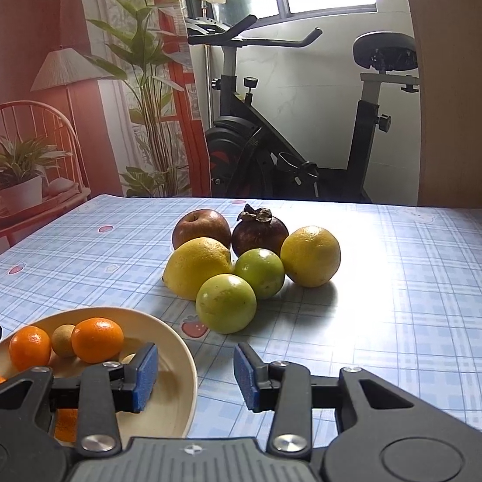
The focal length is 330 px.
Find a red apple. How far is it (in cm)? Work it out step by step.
Location: (202, 228)
Opposite edges: (173, 229), (230, 228)
Size in pixels = sqrt((230 - 173)^2 + (229 - 228)^2) = 57 px
Physical size: about 5.9 cm
Distance = focal length * physical size / size in pixels = 330 * 5.9 / 57 = 34.2 cm
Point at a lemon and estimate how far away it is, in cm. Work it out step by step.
Location: (198, 265)
Opposite edges: (168, 287), (224, 246)
Size in pixels = sqrt((224 - 168)^2 + (287 - 246)^2) = 69 px
Physical size: about 6.3 cm
Distance = focal length * physical size / size in pixels = 330 * 6.3 / 69 = 30.1 cm
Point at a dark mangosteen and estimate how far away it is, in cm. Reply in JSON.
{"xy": [259, 234], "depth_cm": 31.3}
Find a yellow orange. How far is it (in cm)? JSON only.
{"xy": [312, 255], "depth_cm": 26.6}
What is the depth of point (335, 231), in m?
0.388
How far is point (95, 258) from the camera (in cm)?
42.9
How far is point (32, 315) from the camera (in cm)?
33.3
